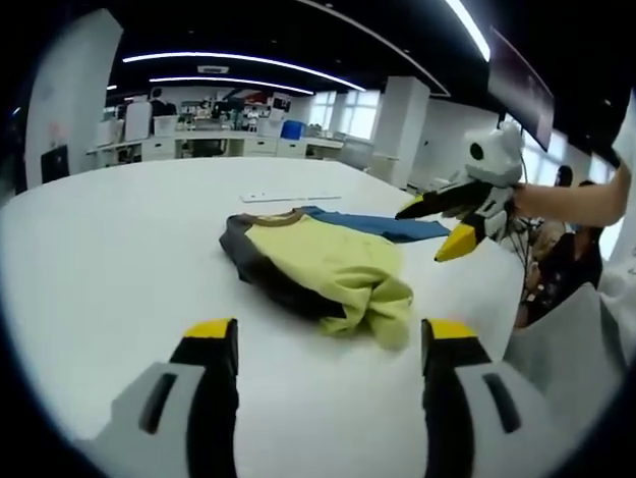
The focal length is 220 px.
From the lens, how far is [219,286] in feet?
0.82

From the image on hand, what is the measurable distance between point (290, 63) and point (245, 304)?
5.65 meters

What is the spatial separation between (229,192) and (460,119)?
213.51 inches

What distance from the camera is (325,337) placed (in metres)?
0.22

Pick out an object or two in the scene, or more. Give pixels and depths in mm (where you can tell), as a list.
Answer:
- blue template (384,224): 515 mm
- thin white strip (281,197): 567 mm
- white table (114,256)
- yellow-green shirt (323,265)

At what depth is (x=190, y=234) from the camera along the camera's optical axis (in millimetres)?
334

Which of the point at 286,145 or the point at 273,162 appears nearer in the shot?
the point at 273,162

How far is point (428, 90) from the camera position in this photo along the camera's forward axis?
11.564 feet

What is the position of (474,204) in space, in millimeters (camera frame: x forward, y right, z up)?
(235, 215, 46)

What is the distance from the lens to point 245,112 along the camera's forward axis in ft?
16.09

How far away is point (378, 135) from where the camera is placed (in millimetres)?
4267

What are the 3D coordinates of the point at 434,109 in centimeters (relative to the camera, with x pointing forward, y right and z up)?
(409.1, 288.8, 323.6)

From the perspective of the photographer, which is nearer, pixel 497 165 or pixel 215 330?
pixel 215 330

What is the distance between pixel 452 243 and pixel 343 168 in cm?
101.7

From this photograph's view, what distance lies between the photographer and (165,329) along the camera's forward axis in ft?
0.57

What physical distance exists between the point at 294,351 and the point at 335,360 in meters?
0.04

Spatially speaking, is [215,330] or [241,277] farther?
[241,277]

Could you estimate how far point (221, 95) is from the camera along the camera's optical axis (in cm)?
499.0
